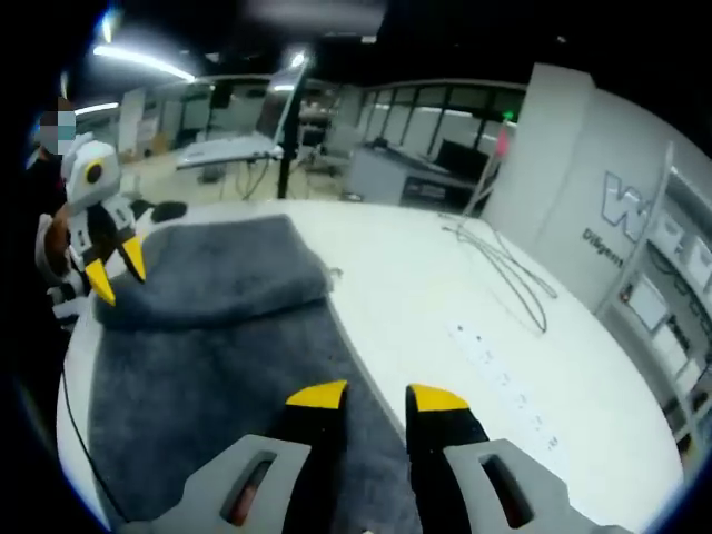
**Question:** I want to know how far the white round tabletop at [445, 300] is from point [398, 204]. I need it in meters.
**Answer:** 1.896

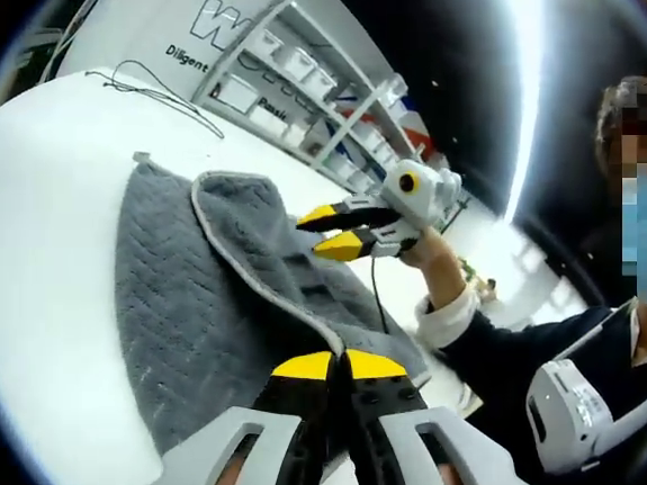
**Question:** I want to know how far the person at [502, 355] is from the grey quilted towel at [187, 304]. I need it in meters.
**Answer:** 0.439

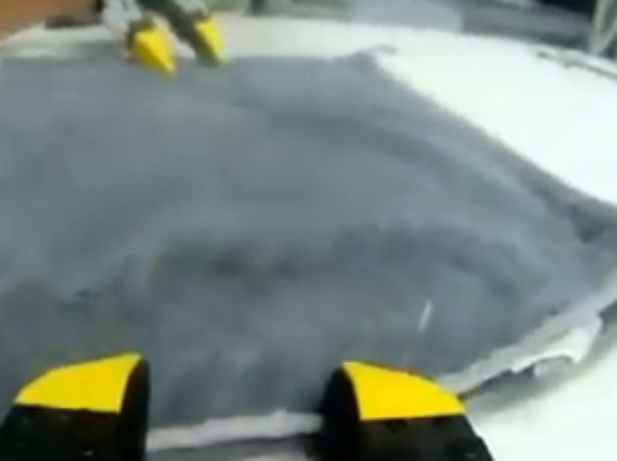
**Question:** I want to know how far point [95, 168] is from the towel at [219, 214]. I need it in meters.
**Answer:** 0.070

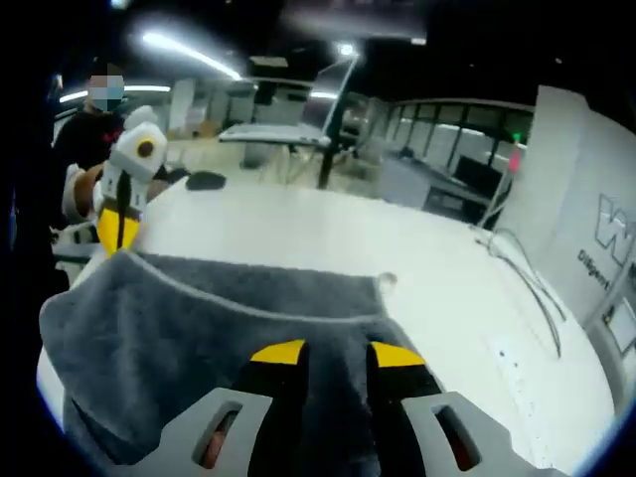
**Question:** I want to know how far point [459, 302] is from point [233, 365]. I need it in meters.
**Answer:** 0.303

